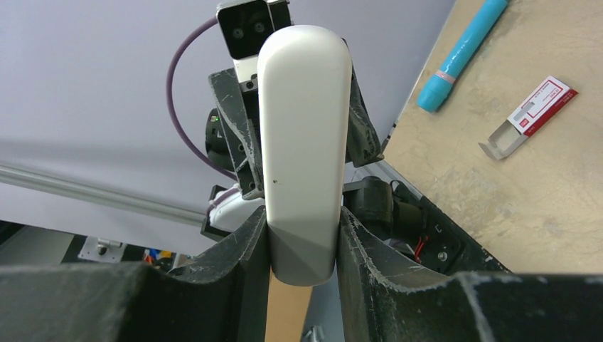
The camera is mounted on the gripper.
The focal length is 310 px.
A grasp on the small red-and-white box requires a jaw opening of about 1.5 inches.
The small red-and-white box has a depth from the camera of 14.3 inches.
